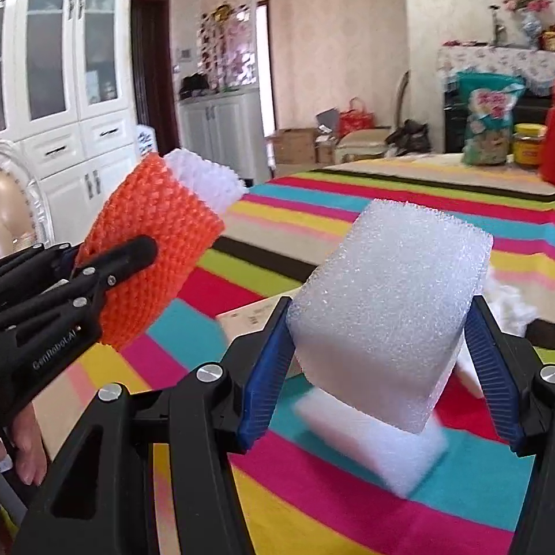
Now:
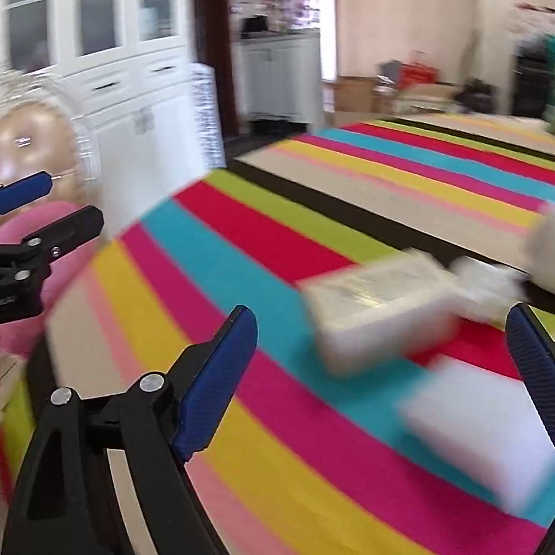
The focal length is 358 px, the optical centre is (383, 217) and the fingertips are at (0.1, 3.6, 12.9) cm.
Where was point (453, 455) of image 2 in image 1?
[341, 445]
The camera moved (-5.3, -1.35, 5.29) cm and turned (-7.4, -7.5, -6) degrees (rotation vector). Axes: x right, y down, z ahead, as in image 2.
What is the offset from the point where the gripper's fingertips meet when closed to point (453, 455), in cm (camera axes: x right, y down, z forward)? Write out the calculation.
Match in image 1: (341, 445)
Lens distortion: too large to triangulate
Depth ≈ 15.7 cm
Right of the camera ≈ 3.8 cm
Down from the camera ≈ 12.7 cm
Offset = (right, down, depth) - fingertips = (3.8, 12.7, 15.7) - (0.1, 3.6, 12.9) = (3.7, 9.1, 2.8) cm
Is that point where the fingertips would close? no
